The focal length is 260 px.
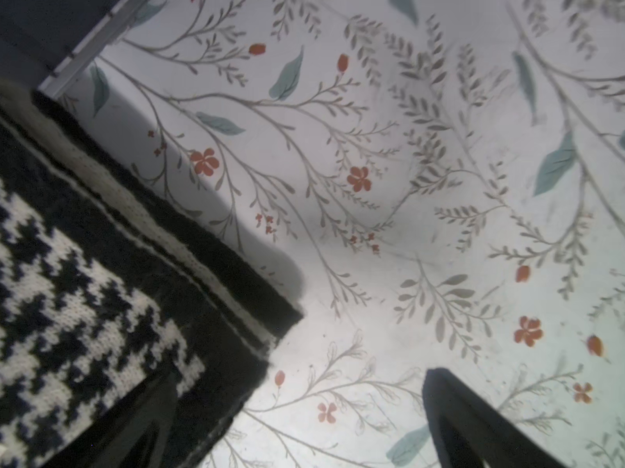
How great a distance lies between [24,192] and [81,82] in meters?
0.085

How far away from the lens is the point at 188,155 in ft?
0.483

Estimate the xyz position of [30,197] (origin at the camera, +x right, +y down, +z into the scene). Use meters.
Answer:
(-0.111, -0.014, 0.096)

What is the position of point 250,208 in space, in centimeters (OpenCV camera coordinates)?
(-3.6, -1.4, 14.9)

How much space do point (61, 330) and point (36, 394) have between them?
2.6cm

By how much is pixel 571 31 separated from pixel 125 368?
0.929ft

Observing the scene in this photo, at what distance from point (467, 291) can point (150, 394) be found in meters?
0.161

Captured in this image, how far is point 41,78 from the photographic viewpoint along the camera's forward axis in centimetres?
14.1

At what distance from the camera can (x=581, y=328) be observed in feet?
0.531

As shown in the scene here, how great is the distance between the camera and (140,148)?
0.145 m

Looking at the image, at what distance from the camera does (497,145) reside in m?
0.160

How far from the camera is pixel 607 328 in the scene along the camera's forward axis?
6.41 inches

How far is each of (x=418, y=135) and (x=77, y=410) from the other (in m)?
0.204

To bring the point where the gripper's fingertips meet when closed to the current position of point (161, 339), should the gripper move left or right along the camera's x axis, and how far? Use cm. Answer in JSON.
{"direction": "left", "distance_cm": 5.4}

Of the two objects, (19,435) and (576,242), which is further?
(576,242)

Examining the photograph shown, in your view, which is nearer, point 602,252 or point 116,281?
point 116,281

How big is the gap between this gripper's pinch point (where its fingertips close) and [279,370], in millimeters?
61

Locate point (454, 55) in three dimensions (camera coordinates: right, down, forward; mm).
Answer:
(82, -97, 159)

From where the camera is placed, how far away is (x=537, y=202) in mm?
161

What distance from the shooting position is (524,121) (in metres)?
0.161

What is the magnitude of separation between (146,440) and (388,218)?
0.140 metres

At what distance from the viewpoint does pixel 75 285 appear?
0.098m

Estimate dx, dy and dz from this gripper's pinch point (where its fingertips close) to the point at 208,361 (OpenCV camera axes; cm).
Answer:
(-3.6, -0.2, 0.8)

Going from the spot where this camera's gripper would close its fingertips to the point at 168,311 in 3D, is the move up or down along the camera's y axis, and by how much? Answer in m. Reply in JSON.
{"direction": "up", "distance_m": 0.022}
